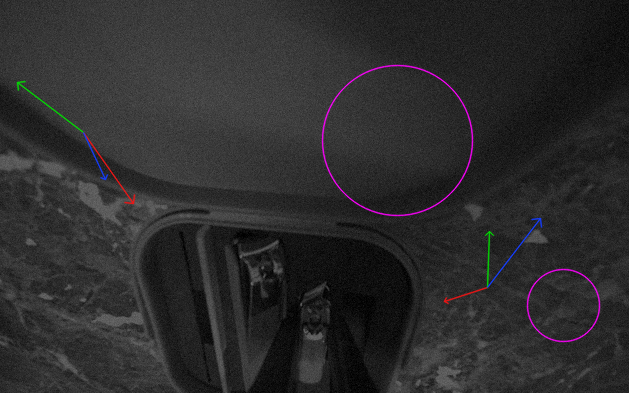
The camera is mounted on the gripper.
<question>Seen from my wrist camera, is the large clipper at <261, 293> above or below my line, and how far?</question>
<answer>2 centimetres up</answer>
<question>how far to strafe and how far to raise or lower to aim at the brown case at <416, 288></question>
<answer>4 centimetres to the right; 3 centimetres up</answer>
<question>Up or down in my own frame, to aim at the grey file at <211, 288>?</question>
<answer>Up</answer>
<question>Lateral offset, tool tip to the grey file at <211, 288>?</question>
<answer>4 centimetres to the left</answer>
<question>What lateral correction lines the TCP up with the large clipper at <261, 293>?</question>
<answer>2 centimetres to the left</answer>
